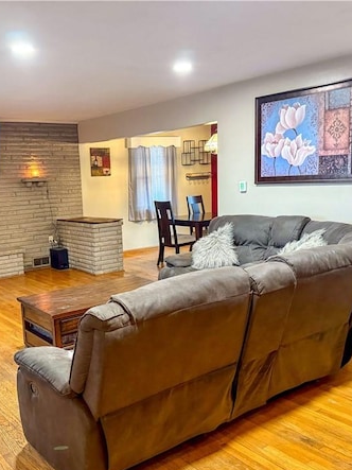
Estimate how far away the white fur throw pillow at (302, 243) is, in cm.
371.9
